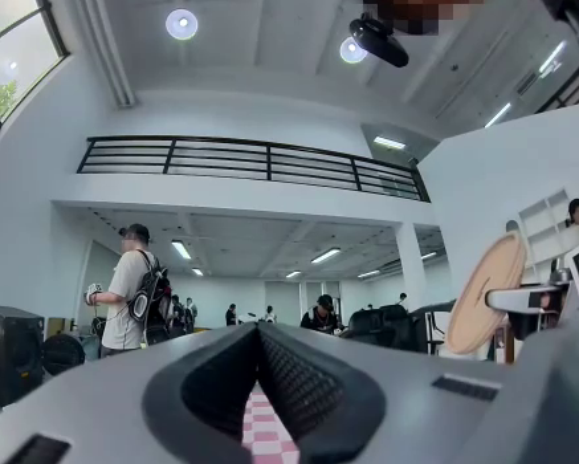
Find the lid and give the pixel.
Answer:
[468, 322]

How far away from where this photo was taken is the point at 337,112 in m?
3.89

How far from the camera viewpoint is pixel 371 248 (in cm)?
506.5

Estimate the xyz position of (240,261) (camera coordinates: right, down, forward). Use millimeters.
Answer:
(-1357, 850, 5421)

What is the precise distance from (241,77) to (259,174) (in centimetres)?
256.2

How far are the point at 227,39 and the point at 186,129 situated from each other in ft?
7.51

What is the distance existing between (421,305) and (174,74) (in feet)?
20.18

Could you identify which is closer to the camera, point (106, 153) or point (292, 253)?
point (106, 153)

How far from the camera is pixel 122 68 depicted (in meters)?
2.05

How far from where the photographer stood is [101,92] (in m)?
2.12

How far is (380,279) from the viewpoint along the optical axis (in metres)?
6.90

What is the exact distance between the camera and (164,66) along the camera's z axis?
3051mm

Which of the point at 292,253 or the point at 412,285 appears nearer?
the point at 412,285

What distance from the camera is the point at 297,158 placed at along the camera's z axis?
3.11m

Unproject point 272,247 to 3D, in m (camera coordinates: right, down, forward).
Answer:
(-0.378, 0.343, 4.422)

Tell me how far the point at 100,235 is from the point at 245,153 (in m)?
3.34

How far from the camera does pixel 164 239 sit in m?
3.81

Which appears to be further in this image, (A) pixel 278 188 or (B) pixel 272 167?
(B) pixel 272 167
